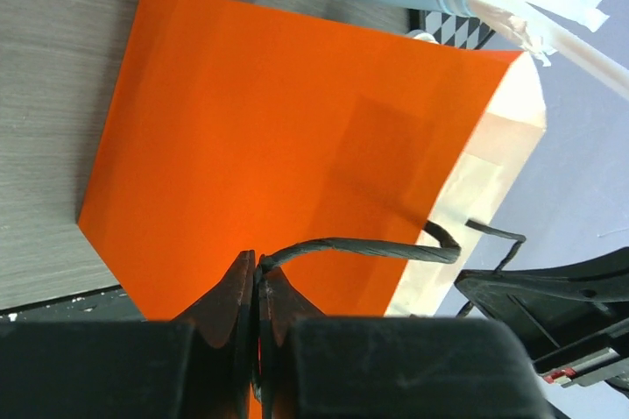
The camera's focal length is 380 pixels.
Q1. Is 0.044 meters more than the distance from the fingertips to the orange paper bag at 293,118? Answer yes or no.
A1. no

